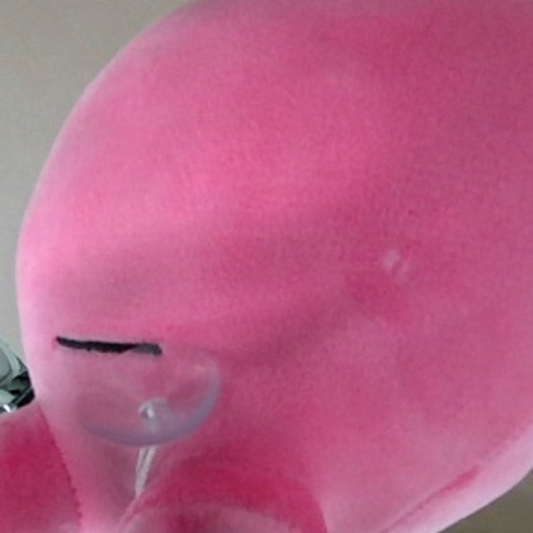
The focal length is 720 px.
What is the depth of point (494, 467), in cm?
14.6
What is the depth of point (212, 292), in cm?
12.8
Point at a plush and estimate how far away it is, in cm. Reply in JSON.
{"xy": [355, 236], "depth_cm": 12.5}
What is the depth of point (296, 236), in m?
0.125
